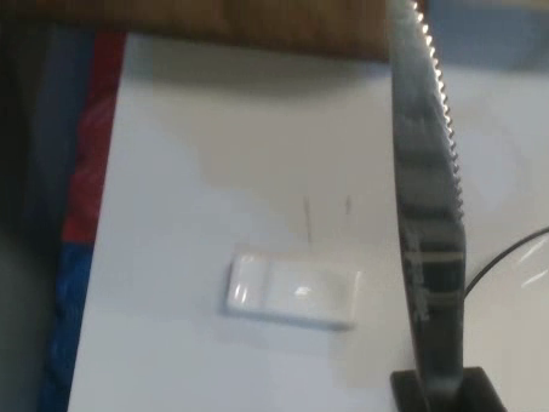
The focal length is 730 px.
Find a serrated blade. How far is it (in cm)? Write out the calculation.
Pixel: (427, 184)
Endpoints: (399, 230), (461, 224)
Span in the image = sqrt((461 - 399)^2 + (230 - 224)^2) = 62 px
Real span ≈ 1.3 cm
Distance from the camera = focal length * real span / span in the image = 730 * 1.3 / 62 = 15.3 cm
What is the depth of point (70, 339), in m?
0.66
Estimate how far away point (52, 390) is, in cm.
66.5
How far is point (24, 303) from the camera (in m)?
0.67
